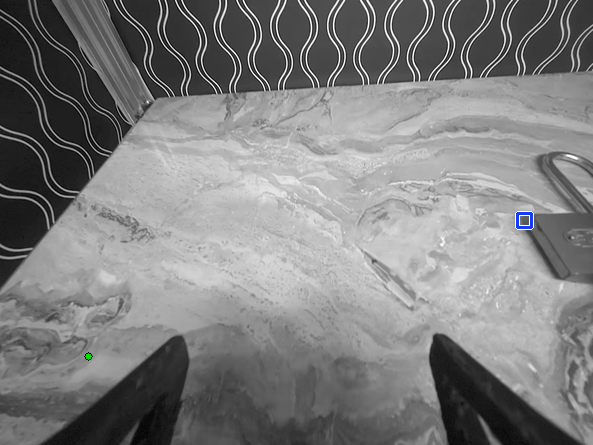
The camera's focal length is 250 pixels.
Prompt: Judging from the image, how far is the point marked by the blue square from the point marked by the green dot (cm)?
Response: Estimated: 32.3 centimetres.

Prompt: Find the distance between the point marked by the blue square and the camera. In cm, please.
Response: The point marked by the blue square sits about 19.0 centimetres away.

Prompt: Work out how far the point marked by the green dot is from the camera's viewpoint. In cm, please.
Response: 16.7 centimetres or so.

